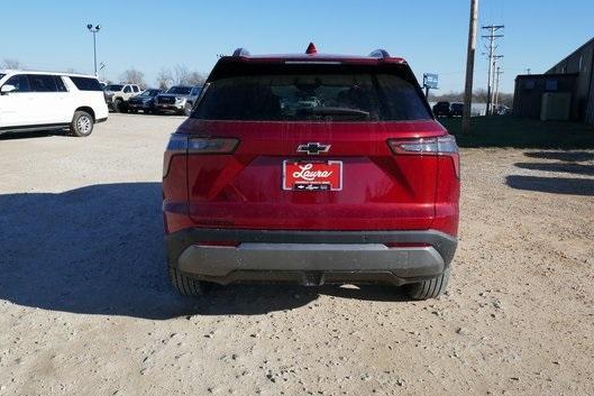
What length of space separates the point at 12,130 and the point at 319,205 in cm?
1354

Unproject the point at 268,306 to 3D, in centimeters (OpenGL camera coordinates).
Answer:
(-20, -78, -389)

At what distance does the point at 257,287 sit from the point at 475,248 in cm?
235

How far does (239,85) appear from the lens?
3357 mm

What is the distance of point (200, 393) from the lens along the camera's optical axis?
9.27ft

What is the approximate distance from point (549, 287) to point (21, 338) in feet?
12.7

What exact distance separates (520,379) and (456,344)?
18.3 inches

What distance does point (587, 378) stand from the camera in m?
2.95

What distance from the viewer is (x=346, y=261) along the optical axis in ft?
10.1

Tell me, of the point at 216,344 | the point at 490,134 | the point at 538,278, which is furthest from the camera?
the point at 490,134

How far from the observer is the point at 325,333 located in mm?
3470

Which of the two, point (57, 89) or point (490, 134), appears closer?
point (57, 89)

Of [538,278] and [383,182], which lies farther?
[538,278]

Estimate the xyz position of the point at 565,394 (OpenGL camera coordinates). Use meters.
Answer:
(1.40, -1.03, -2.80)

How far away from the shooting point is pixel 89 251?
508 cm

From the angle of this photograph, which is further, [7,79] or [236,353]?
[7,79]

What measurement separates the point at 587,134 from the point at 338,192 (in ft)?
78.8

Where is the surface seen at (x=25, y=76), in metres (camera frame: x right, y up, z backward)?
(-7.24, 3.23, -14.47)

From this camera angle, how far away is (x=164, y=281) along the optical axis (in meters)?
4.35

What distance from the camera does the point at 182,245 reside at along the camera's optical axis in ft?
10.5

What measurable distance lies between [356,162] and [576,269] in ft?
9.38

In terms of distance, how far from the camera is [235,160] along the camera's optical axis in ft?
10.1

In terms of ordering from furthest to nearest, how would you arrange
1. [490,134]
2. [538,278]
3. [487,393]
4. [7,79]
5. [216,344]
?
1. [490,134]
2. [7,79]
3. [538,278]
4. [216,344]
5. [487,393]
